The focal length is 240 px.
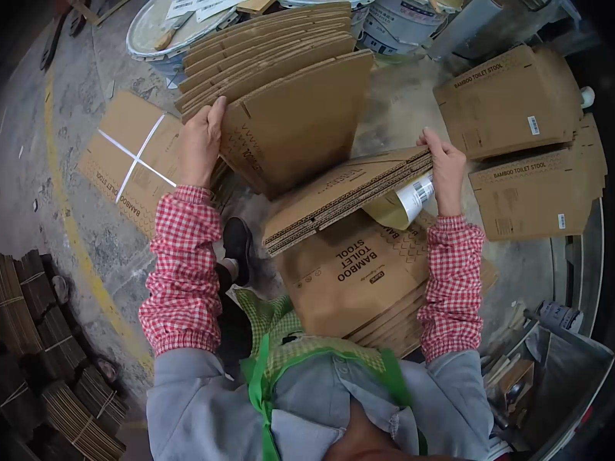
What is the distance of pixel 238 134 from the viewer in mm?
378

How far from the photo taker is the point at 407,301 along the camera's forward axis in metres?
0.420

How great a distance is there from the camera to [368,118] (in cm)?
78.0

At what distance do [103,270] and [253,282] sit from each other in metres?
0.761

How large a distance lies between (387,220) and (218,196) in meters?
0.533

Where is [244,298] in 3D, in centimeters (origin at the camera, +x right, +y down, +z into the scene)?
(-15.1, 16.4, 53.6)

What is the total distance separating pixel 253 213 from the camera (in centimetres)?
79.3

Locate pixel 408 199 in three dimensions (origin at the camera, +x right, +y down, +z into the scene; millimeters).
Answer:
(162, -50, 351)

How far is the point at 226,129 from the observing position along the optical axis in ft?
1.149

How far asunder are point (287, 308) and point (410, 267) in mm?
325

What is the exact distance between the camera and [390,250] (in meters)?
0.502

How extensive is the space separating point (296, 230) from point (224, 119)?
20.7 cm

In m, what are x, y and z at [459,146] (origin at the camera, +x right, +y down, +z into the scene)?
(0.620, -0.346, 0.773)

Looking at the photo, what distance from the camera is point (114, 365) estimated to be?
76.7cm

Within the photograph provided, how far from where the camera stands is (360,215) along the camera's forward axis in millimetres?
611

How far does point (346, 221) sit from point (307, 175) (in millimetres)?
210

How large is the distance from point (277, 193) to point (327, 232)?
0.246m

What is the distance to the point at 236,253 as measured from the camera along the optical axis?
29.04 inches
